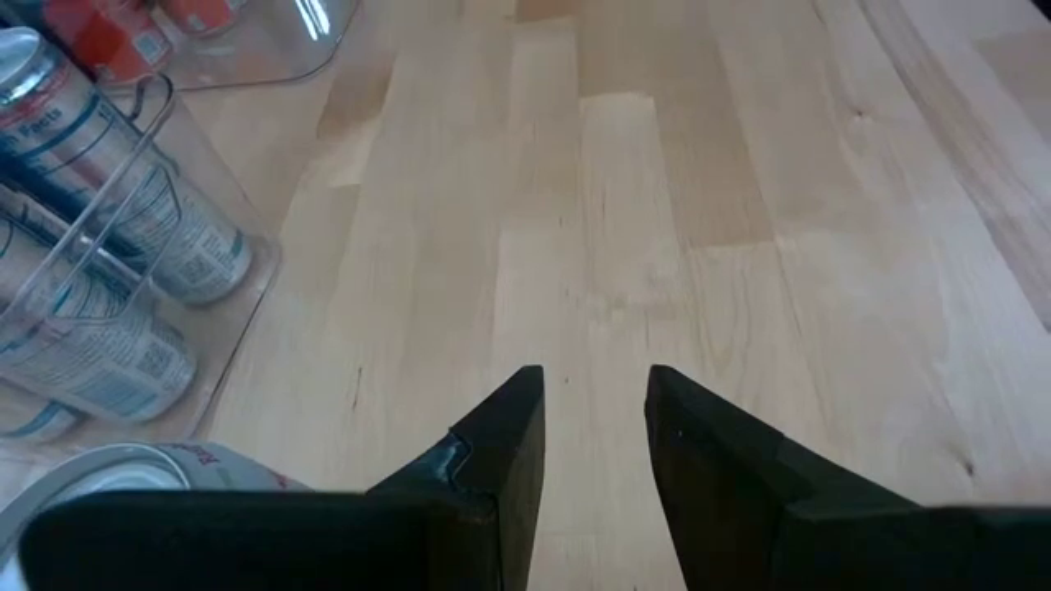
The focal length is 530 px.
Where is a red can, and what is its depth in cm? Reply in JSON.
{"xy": [107, 30], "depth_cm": 41.3}
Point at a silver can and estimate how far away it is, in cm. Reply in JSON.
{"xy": [71, 138], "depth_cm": 21.4}
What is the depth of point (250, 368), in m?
0.273
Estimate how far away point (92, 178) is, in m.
0.225
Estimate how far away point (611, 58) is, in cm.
36.0
